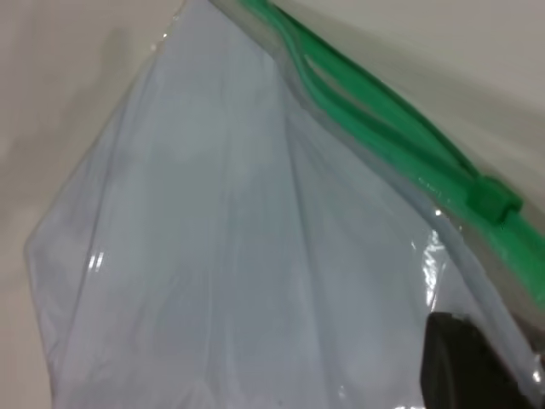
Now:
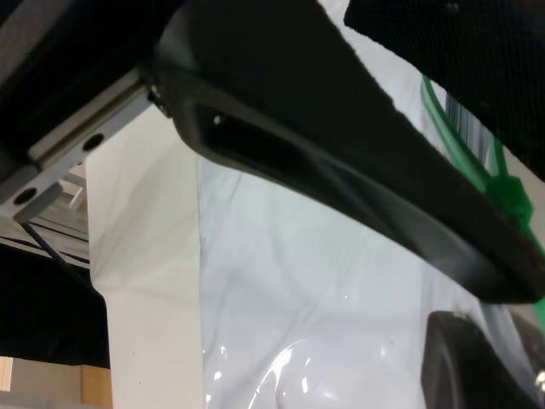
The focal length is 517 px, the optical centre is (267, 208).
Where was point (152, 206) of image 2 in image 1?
out of view
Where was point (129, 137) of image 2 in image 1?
out of view
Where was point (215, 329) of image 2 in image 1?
out of view
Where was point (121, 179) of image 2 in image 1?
out of view
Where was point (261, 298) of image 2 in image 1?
out of view
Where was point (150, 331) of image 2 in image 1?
out of view
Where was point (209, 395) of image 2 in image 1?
out of view
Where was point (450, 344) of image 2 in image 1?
on the gripper
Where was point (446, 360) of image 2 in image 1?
on the gripper
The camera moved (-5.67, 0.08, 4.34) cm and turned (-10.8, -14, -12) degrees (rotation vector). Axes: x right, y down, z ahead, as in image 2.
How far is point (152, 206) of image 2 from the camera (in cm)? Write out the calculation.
Match in image 1: out of view, so can't triangulate
Depth ~ 43.6 cm
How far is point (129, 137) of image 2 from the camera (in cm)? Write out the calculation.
Match in image 1: out of view, so can't triangulate
Depth ~ 53.5 cm
